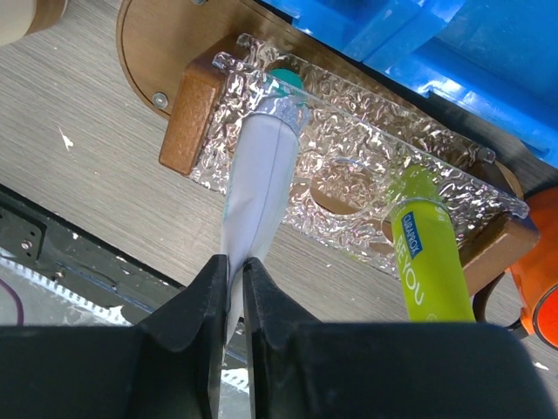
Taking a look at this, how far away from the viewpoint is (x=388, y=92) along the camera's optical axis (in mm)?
240

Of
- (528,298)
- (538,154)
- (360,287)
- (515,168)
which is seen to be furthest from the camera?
(360,287)

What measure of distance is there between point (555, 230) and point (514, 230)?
0.085 m

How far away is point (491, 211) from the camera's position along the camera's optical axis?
0.657 feet

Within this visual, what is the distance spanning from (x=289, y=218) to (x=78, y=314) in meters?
0.407

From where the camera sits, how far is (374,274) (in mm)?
363

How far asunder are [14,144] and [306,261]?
0.305 m

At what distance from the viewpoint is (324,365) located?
3.4 centimetres

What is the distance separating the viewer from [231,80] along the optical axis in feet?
0.583

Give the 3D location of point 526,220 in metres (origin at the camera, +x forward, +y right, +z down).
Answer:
(0.201, 0.123, 0.006)

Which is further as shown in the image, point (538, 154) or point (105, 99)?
point (105, 99)

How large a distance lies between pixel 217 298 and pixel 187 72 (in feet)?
0.378

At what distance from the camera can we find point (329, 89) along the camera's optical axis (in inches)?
8.75

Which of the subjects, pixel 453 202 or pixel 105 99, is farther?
pixel 105 99

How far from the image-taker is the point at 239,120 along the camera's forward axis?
0.188 m

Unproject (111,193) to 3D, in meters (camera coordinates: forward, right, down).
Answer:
(0.357, -0.166, -0.016)

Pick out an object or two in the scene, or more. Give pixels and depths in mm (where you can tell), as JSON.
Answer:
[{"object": "tray", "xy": [155, 36], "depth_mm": 240}, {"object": "clear rack", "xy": [347, 148]}, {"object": "white tube", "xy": [263, 175], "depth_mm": 156}]

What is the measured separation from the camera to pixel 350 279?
372 millimetres
